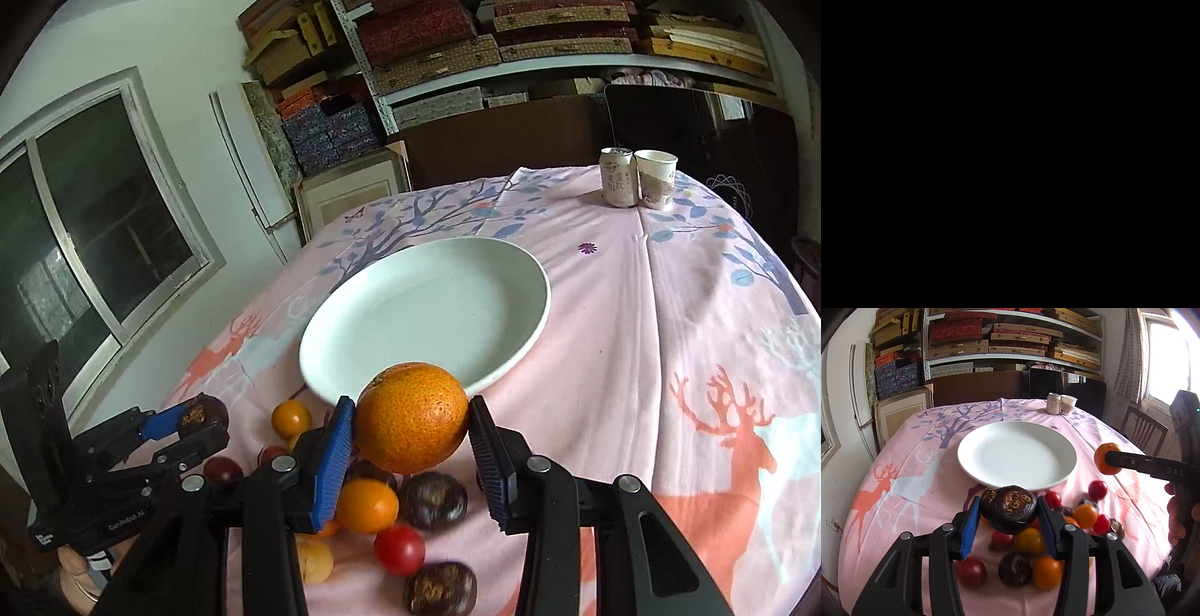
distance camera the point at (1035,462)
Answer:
Around 0.311 m
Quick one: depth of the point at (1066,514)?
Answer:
Around 0.187 m
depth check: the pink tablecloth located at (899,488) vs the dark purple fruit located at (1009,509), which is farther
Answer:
The pink tablecloth
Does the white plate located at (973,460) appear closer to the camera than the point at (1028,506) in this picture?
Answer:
No
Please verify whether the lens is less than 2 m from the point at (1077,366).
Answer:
Yes
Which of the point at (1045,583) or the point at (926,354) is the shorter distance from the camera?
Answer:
The point at (1045,583)
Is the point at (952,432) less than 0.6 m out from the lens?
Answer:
Yes
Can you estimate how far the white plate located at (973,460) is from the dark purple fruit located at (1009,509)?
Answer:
Around 0.219 m
